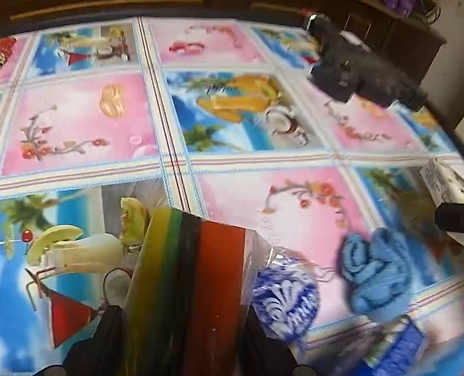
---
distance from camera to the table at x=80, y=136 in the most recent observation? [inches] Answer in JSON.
{"answer_in": 9.0}
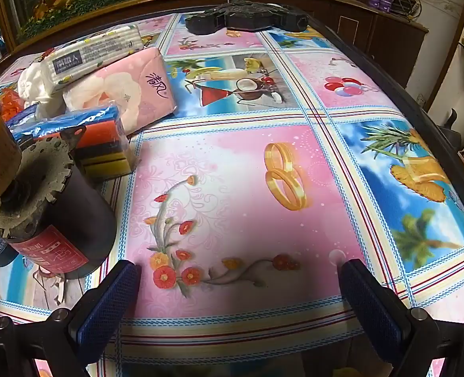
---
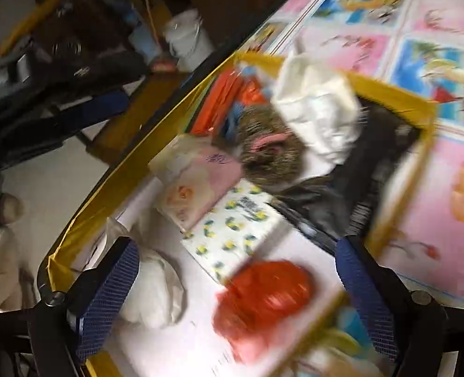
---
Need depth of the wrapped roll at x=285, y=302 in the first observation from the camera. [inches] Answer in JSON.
{"answer_in": 5.9}
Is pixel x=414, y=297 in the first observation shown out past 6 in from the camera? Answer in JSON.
{"answer": true}
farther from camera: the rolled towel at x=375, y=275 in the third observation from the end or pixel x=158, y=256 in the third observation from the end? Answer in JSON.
{"answer": "rolled towel at x=375, y=275 in the third observation from the end"}
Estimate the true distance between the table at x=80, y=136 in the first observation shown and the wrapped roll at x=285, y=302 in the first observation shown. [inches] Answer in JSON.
{"answer_in": 7.5}
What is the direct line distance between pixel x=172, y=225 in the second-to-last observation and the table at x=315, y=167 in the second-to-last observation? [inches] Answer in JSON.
{"answer_in": 3.6}
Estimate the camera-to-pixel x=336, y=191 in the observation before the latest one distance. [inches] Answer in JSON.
{"answer_in": 5.3}
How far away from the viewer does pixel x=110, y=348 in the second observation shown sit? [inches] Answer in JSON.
{"answer_in": 3.4}
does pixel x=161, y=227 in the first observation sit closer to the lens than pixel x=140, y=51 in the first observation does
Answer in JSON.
{"answer": true}
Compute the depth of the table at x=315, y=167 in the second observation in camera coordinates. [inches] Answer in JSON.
{"answer_in": 5.7}
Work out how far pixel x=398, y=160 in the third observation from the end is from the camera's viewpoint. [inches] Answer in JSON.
{"answer_in": 12.0}
